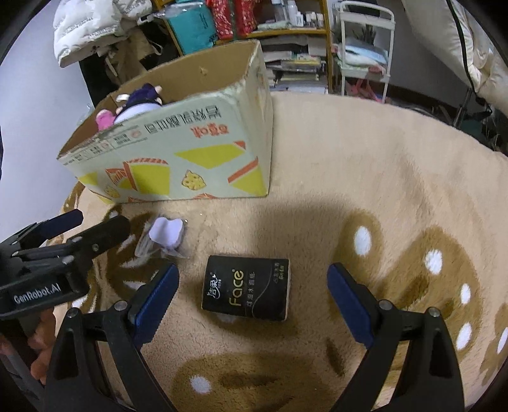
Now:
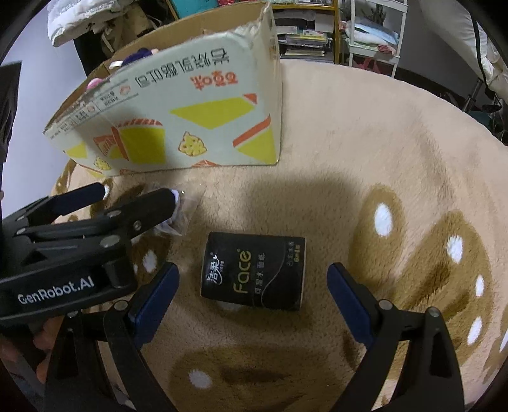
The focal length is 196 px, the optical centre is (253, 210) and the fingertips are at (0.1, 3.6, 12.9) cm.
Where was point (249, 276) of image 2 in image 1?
[242, 291]
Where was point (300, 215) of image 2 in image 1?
[286, 240]
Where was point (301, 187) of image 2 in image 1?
[288, 215]
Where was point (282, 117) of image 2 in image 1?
[272, 152]
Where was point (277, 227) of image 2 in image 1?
[267, 251]
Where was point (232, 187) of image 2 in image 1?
[228, 217]
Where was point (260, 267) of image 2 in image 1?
[251, 284]
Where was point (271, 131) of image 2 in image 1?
[259, 169]
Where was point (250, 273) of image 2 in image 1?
[242, 289]
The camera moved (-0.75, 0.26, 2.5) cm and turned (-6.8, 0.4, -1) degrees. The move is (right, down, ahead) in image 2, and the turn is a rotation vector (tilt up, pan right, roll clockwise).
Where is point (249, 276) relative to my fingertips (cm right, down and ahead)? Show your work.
Same point in image 1: (242, 291)
Lens distortion: too large to triangulate
Depth by eye ≈ 11.2 cm
Right of the camera = (x - centre x) · depth / focal length = (249 - 253) · 11.2 / 196 = -0.2 cm
Down from the camera = (y - centre y) · depth / focal length = (276 - 210) · 11.2 / 196 = 3.8 cm
Offset = (right, down, depth) - fingertips = (-0.2, 3.8, 11.2) - (0.1, 3.6, 12.9) = (-0.3, 0.2, -1.7) cm
Would the fingertips close on that exact spot? yes
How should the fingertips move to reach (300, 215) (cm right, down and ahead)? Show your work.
Same point in image 1: (286, 240)
Lens distortion: small
Without the rotation = (286, 240) rotated by (6.8, -0.4, 1) degrees = (284, 217)
Parallax in x = 284 - 300 = -16 px
Pixels from centre = 284 - 253 = 31 px
Depth = (focal length · move right - pixels from centre · move ahead) / parallax = (196 · (-0.75) - 31 · 2.5) / (-16) = (-147 - 77.5) / (-16) = -224.5 / (-16) = 14.0 cm
Right of the camera = (x - centre x) · depth / focal length = (300 - 253) · 14.0 / 196 = 3.4 cm
Down from the camera = (y - centre y) · depth / focal length = (215 - 210) · 14.0 / 196 = 0.4 cm
Offset = (right, down, depth) - fingertips = (3.4, 0.4, 14.0) - (0.1, 3.6, 12.9) = (3.3, -3.2, 1.1) cm
Would the fingertips close on that exact spot? no
